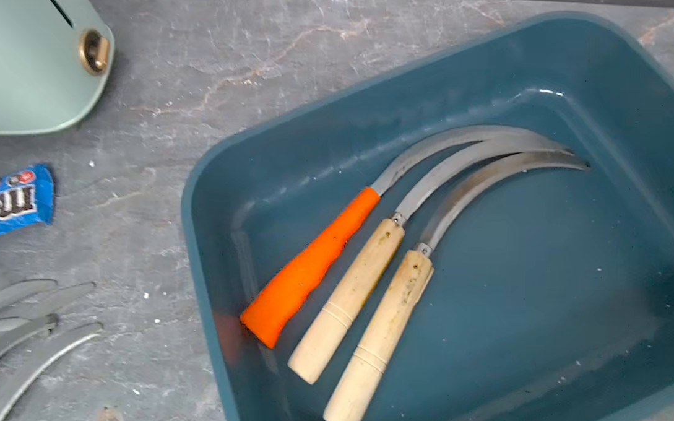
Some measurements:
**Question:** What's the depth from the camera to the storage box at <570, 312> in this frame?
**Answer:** Approx. 0.307 metres

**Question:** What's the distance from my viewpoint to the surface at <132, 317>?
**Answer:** Approx. 0.327 metres

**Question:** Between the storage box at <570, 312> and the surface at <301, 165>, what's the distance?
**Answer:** Approx. 0.227 metres

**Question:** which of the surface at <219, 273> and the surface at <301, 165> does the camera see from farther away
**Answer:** The surface at <301, 165>

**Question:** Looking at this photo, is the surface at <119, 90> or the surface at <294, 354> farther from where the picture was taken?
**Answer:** The surface at <119, 90>

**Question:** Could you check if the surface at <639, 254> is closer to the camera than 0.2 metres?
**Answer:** No

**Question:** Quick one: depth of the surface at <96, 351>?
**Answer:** Approx. 0.318 metres

